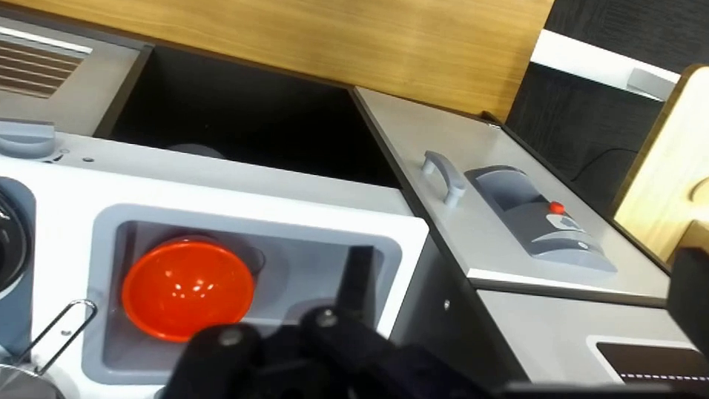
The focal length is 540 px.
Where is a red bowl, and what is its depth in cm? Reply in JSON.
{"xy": [189, 281], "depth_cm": 48.2}
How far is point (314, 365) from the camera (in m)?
0.110
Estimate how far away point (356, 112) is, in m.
0.729
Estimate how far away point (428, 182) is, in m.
0.538
